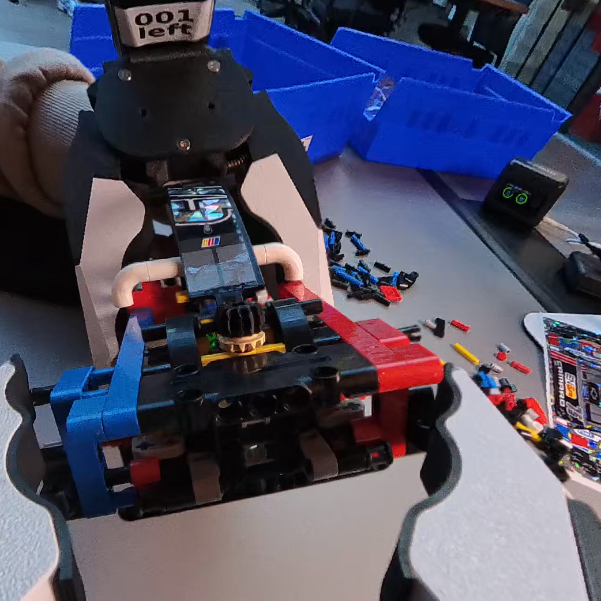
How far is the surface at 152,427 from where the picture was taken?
9.9 centimetres

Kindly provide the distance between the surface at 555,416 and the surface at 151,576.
32.4 centimetres

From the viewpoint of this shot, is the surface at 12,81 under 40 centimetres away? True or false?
true

